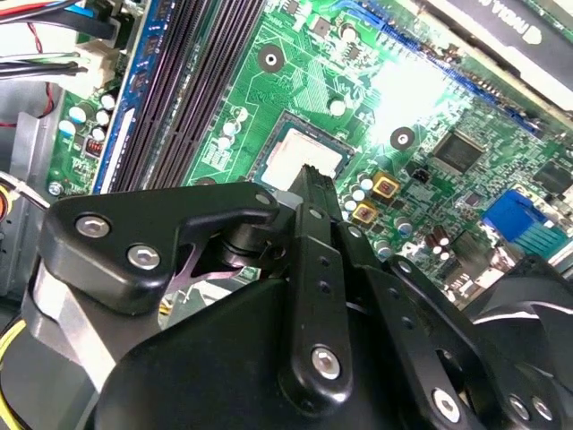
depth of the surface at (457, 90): 16.6 centimetres
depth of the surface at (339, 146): 18.0 centimetres
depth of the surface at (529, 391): 8.9 centimetres
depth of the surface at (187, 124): 17.3 centimetres
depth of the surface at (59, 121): 17.8 centimetres
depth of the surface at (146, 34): 13.2 centimetres
